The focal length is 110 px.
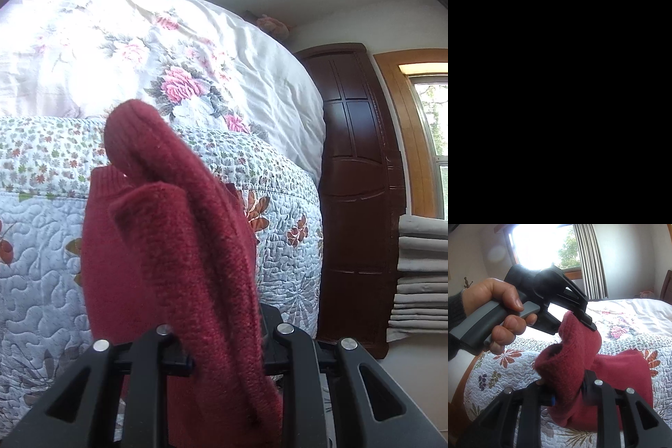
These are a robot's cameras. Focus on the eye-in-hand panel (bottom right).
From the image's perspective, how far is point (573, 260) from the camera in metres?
1.50

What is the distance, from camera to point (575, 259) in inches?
58.78

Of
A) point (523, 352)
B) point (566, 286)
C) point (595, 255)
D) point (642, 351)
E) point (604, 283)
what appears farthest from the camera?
point (604, 283)

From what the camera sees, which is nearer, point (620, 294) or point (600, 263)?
point (600, 263)

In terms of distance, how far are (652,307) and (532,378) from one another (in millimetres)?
1072

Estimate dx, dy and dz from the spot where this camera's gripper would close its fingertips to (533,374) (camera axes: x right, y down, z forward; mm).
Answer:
(-112, 101, 234)

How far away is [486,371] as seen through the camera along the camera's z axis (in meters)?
0.39

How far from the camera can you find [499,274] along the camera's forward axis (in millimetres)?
1922

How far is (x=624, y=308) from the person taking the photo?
2.704ft

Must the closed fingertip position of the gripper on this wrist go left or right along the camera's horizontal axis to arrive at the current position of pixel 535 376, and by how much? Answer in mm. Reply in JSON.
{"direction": "left", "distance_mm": 101}

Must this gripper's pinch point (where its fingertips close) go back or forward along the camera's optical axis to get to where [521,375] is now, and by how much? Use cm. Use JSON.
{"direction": "forward", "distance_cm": 23.6}

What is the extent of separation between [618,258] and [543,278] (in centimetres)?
172.5

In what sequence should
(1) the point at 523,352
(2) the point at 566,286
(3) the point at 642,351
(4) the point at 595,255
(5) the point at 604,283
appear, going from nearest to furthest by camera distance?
(2) the point at 566,286 → (3) the point at 642,351 → (1) the point at 523,352 → (4) the point at 595,255 → (5) the point at 604,283

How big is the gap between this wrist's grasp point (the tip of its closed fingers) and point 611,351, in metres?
0.36

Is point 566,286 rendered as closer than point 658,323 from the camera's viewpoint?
Yes

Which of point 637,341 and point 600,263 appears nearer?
point 637,341

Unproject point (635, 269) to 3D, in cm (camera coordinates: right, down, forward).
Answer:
(117.2, -108.8, 110.5)

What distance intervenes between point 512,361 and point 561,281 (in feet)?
1.33

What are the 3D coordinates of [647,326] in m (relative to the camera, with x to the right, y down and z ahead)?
(0.629, -0.075, 0.573)

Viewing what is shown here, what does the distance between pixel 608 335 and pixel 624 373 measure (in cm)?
44.6

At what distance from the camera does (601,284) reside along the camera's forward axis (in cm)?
138.2

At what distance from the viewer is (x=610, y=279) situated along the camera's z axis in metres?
1.35

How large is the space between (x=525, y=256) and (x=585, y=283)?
140.9 cm

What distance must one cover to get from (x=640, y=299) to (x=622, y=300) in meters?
0.22

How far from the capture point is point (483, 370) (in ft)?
1.30

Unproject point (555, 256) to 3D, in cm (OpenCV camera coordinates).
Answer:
(-12.0, -145.5, 154.2)

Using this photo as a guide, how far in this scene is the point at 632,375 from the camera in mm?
225
